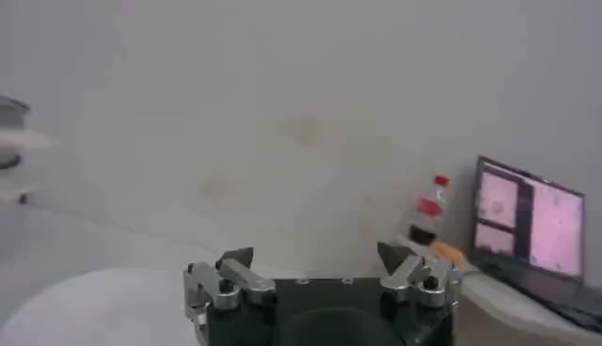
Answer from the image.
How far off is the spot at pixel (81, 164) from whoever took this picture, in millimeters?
629mm
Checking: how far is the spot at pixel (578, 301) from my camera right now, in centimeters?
55.3cm
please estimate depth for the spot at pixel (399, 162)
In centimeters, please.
74.2cm
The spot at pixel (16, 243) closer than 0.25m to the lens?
no
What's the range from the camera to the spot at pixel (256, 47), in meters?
0.648m
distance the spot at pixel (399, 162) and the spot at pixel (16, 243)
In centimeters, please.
74.9cm
